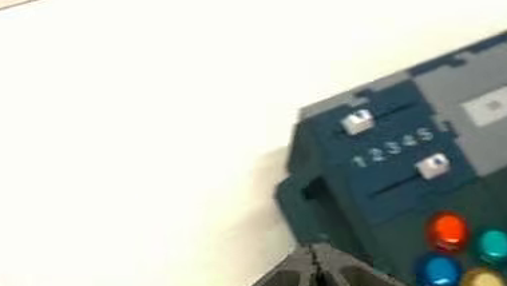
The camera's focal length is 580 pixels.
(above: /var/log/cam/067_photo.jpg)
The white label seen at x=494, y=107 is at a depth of 47 centimetres.
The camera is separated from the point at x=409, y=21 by 62 centimetres.
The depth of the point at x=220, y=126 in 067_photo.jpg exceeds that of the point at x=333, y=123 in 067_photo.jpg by 9 centimetres.
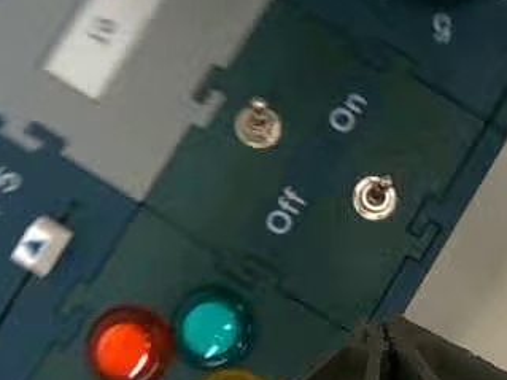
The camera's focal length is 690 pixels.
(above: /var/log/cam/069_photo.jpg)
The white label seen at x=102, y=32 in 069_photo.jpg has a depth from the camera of 29 centimetres.
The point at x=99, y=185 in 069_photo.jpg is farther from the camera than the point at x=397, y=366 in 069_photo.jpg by 17 centimetres.
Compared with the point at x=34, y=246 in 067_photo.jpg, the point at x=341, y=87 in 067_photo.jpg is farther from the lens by 9 centimetres.
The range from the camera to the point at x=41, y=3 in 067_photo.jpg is 60 centimetres.
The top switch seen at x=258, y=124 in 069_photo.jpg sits 28 centimetres from the camera.
